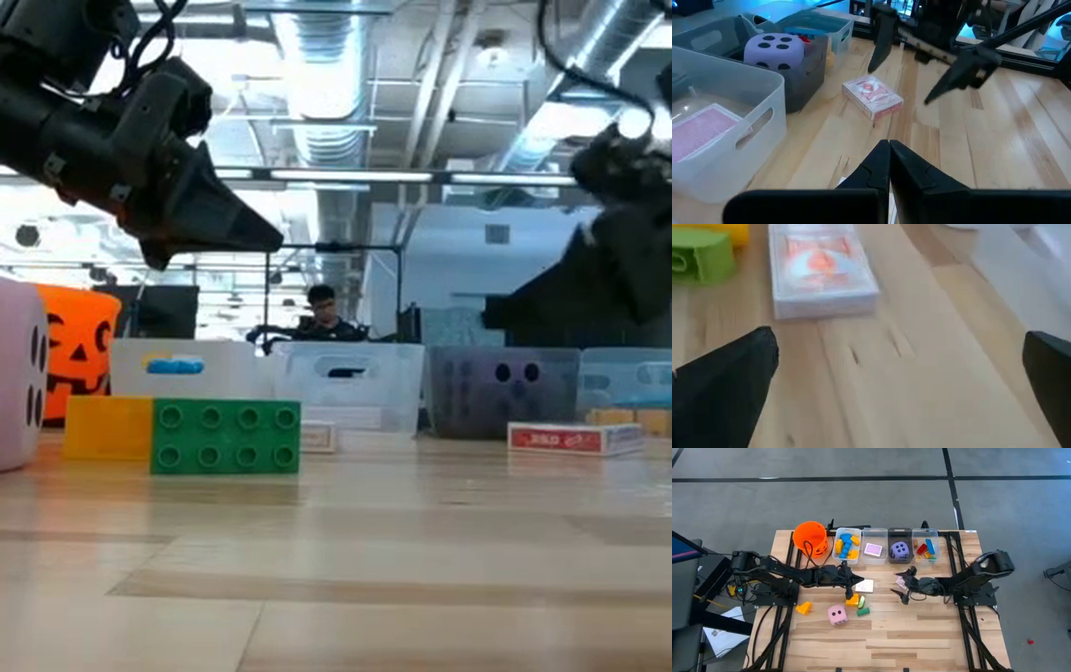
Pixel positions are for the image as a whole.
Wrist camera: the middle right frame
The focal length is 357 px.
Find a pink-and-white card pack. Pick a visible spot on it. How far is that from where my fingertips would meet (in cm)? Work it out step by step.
Where the fingertips would meet: at (902, 343), depth ≈ 10.9 cm
Pink-and-white card pack: at (822, 264), depth ≈ 24.1 cm
Ahead = object depth - fingertip depth = 24.1 - 10.9 = 13.2 cm
Right of the fingertips ≈ -4.1 cm
Down from the fingertips ≈ -3.1 cm
Distance = √(ahead² + right² + down²) = √(13.2² + (-4.1)² + (-3.1)²) = 14.2 cm
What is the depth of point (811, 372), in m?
0.20
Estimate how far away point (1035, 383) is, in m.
0.10
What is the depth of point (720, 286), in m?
0.24
